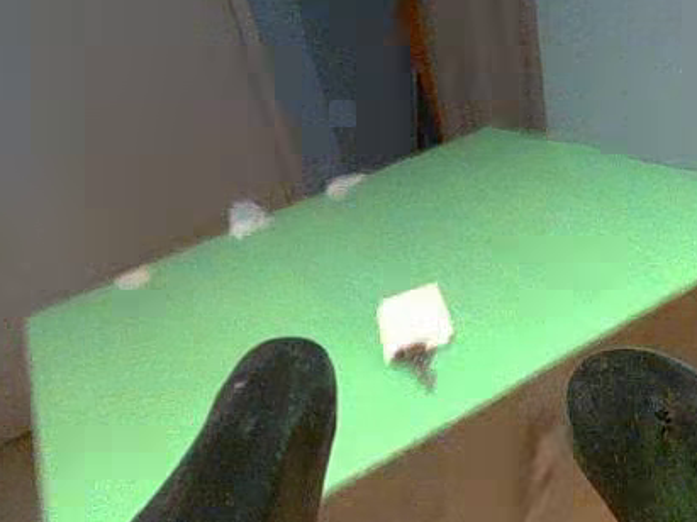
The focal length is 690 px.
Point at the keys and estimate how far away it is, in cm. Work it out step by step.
Pixel: (414, 324)
Edge pixels: (383, 346), (452, 332)
Apparent size = √((452 - 383)² + (346 - 332)²) = 70 px
Actual size ≈ 5.0 cm
Distance = focal length · actual size / apparent size = 690 · 5.0 / 70 = 49.3 cm
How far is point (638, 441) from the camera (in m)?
0.08
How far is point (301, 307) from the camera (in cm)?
56.7
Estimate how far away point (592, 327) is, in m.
0.46
